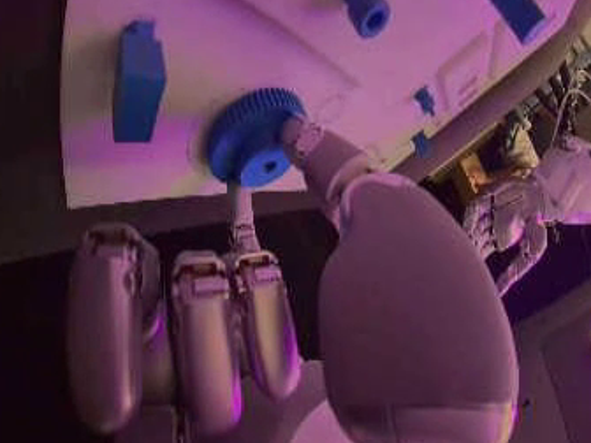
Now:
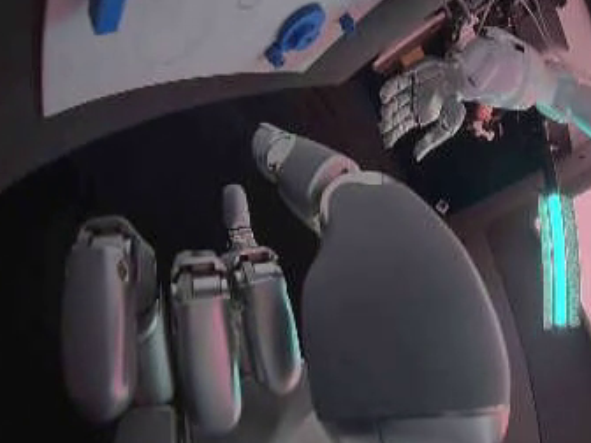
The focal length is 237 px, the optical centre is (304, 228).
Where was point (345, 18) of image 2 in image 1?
[419, 136]
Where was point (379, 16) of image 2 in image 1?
[450, 133]
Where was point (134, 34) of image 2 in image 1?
[179, 139]
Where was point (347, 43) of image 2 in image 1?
[414, 160]
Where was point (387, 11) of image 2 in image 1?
[459, 127]
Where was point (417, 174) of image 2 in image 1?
hidden
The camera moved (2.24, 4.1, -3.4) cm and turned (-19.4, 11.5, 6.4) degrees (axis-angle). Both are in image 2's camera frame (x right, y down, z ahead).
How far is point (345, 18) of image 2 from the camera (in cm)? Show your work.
Match in image 1: (419, 136)
Lens distortion: too large to triangulate
Depth ~ 27.8 cm
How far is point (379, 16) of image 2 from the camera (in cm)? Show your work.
Match in image 1: (450, 133)
Lens distortion: too large to triangulate
Depth ~ 35.7 cm
